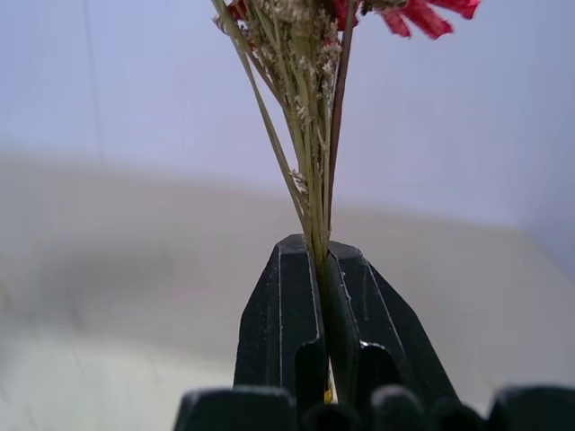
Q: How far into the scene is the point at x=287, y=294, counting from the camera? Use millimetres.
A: about 68 mm
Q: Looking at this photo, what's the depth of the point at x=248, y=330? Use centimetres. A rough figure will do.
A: about 6 cm
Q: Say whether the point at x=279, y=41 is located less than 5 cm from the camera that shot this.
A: no
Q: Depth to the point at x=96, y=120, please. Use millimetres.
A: about 635 mm
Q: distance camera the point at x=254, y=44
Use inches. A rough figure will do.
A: about 3 in
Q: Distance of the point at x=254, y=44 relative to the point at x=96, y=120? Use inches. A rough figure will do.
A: about 26 in
